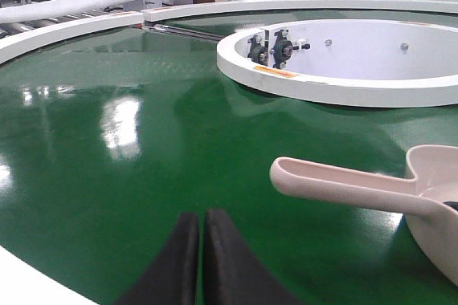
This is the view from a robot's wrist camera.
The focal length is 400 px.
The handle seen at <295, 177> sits 26.6 centimetres from the camera.
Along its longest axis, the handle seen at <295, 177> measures 11.6 centimetres.
